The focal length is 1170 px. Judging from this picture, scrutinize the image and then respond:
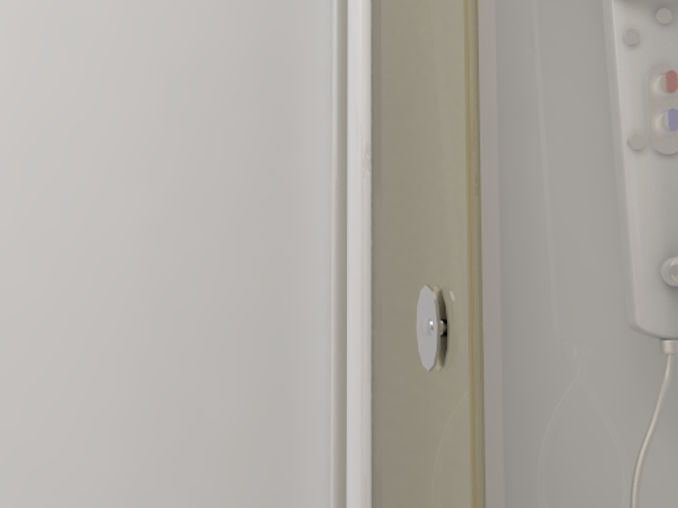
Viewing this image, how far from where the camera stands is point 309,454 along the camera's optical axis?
6.55 ft

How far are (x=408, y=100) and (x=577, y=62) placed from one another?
0.66 meters

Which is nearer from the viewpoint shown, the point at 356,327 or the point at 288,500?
the point at 356,327

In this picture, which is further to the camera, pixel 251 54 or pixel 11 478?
pixel 251 54

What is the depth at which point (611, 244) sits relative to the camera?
6.95 ft

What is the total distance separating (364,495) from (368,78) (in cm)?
59

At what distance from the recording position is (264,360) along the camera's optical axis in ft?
6.55

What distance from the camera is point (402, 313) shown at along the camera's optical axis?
158cm

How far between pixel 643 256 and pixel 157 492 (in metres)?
0.88

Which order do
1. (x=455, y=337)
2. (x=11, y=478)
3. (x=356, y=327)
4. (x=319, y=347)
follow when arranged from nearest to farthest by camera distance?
(x=455, y=337) < (x=356, y=327) < (x=11, y=478) < (x=319, y=347)

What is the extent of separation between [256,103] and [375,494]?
2.46ft

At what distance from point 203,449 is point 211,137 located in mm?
527

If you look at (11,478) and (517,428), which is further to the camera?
(517,428)

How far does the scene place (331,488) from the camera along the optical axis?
1936mm

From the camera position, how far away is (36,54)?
1968 mm

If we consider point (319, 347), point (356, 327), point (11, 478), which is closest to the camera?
point (356, 327)

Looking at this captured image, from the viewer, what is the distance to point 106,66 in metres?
1.99

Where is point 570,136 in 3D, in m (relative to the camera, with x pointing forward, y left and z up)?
(2.13, -0.42, 0.21)

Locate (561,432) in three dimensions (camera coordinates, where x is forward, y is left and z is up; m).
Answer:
(2.06, -0.39, -0.31)

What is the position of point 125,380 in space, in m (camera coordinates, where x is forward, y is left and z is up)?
(1.95, 0.35, -0.21)

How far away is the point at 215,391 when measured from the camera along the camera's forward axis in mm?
1974

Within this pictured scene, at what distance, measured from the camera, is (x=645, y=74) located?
1.96 m

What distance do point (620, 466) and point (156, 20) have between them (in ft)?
3.70
